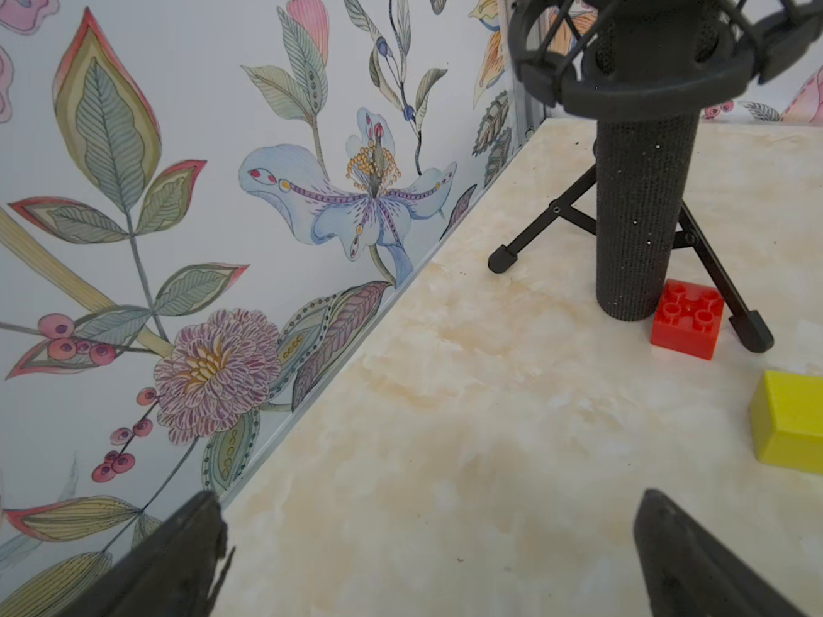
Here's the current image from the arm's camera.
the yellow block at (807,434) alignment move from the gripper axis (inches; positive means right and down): [6, 2]
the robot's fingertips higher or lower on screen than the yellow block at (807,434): lower
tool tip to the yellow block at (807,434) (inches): 7
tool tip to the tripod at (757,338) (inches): 9
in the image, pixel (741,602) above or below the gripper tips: below
